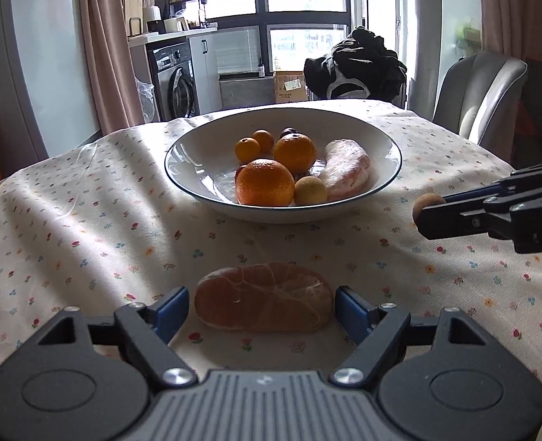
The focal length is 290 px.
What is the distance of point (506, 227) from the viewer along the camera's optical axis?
0.317 ft

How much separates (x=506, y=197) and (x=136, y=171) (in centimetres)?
33.4

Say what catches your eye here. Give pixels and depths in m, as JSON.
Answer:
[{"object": "segment", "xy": [263, 297], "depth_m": 0.137}]

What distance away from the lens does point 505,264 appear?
16.9 cm

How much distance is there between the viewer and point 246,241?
8.07 inches

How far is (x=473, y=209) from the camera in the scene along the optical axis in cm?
12.6

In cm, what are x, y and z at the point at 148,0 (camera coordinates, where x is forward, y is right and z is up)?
(181.3, -103.5, 190.3)

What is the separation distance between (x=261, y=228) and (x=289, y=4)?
2.753 meters

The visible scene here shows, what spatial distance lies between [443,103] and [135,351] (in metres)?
1.350

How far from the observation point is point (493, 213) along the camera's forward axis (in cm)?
10.8

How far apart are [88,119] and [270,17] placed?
2.090m

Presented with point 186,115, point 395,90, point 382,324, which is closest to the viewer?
point 382,324

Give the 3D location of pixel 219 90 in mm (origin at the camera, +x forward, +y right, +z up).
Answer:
(2552, -481, 1240)

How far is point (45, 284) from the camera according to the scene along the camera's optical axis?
174 mm

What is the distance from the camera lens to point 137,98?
3.649 ft

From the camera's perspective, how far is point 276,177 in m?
0.198

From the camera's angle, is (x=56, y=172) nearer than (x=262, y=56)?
Yes

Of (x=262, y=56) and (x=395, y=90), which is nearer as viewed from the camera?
(x=395, y=90)
